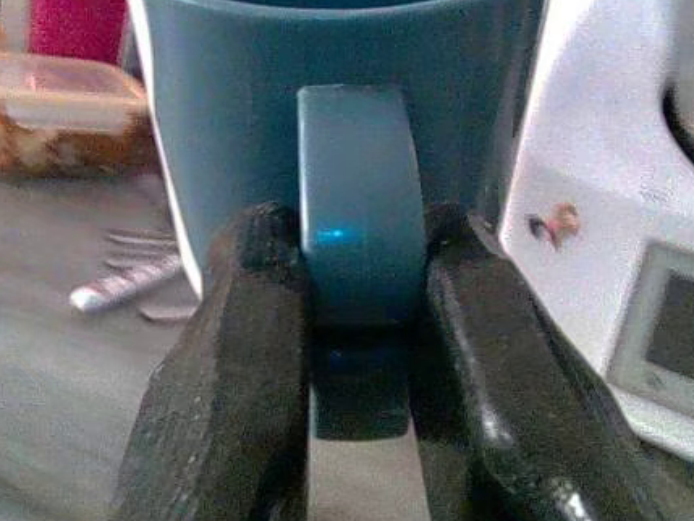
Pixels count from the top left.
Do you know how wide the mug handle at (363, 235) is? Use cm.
1.5cm

